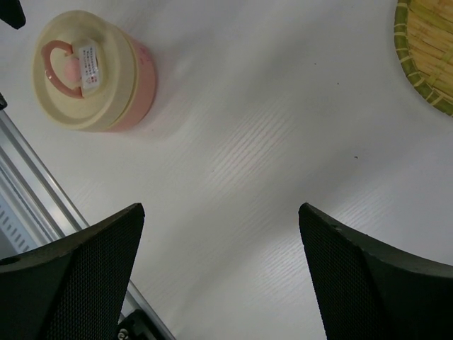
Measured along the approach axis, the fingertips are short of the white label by 163 millimetres.
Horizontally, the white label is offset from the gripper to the left.
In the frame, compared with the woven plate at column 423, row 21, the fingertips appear lower.
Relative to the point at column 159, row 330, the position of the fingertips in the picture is higher.
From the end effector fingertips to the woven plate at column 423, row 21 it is 230 millimetres.
